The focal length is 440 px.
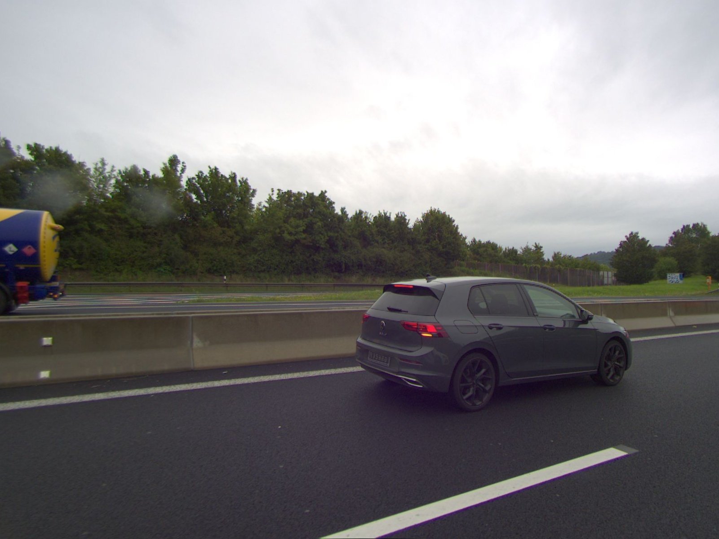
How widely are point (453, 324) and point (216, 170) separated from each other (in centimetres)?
4642

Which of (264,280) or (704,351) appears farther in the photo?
(264,280)

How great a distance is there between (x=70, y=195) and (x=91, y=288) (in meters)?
27.5

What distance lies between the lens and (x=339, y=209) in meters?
58.7

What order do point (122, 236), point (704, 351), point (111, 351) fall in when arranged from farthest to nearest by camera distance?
1. point (122, 236)
2. point (704, 351)
3. point (111, 351)

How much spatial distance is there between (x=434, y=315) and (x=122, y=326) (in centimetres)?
451

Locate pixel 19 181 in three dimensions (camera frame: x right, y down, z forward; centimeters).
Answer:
(-2669, -668, 3547)

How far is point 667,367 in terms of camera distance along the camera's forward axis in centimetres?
716

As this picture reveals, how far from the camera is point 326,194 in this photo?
58.4 meters

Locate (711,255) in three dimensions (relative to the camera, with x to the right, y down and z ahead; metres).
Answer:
(49.35, -1.92, 60.95)

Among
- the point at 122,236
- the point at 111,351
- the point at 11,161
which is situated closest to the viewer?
the point at 111,351

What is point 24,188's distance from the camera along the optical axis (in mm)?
39984

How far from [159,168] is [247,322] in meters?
42.8

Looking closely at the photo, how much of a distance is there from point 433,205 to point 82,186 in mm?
45860

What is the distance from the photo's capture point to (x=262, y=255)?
48.3 meters

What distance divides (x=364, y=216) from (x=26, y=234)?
48.8 metres

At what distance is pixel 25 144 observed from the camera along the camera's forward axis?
37.8 meters

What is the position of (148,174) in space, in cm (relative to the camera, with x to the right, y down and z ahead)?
(-2050, -885, 4358)

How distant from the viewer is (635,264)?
6340 centimetres

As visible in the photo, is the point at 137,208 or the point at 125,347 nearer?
the point at 125,347

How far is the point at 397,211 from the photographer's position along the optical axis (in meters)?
65.6

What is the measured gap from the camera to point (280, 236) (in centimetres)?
5059
